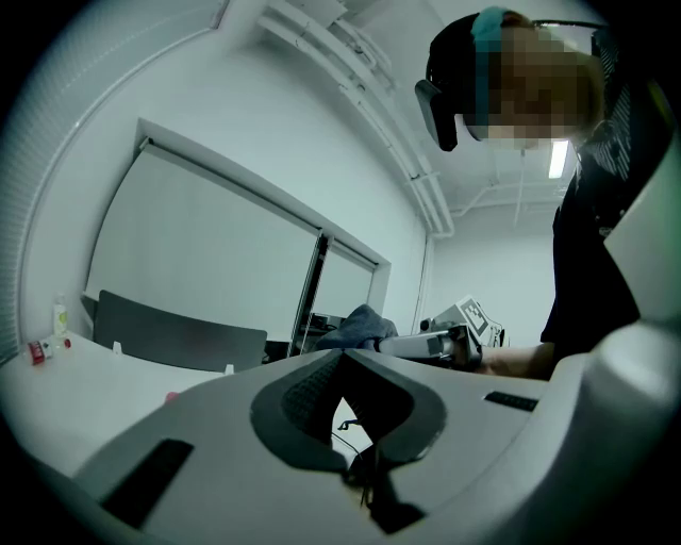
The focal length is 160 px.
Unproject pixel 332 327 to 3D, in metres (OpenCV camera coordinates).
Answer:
(-0.090, 0.513, 1.440)

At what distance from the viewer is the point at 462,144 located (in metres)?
1.427

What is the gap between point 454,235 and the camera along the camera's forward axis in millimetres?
2324

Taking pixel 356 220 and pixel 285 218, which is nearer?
pixel 285 218

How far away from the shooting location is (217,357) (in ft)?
1.966

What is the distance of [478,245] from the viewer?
6.694ft

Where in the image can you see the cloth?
[361, 321]

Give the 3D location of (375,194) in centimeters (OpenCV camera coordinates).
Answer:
(32.2, -76.5, 147.2)

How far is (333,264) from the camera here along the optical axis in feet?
4.610

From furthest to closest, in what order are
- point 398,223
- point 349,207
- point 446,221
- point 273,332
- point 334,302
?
point 446,221
point 398,223
point 334,302
point 349,207
point 273,332

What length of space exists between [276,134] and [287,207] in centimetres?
49.2

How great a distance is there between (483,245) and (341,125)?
98.64 inches

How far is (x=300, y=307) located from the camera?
1147mm

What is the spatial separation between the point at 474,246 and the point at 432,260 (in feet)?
2.303

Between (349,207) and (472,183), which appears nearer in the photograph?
(349,207)

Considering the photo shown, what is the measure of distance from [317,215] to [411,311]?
1784 millimetres

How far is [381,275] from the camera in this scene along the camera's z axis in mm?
1702

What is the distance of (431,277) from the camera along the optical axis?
7.845 feet
